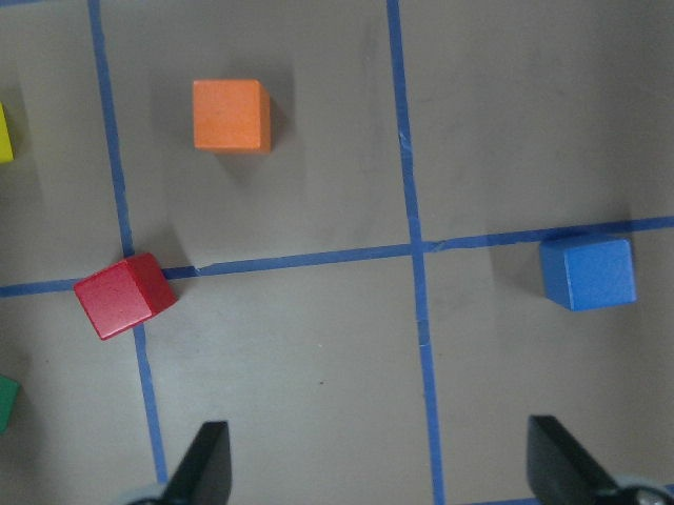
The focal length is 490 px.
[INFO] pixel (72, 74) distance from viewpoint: 40.4 cm.
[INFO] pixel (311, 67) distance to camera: 40.1 cm.
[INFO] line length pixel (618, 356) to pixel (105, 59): 50.5 cm.
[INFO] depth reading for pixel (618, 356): 42.4 cm.
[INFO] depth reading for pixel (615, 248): 36.5 cm.
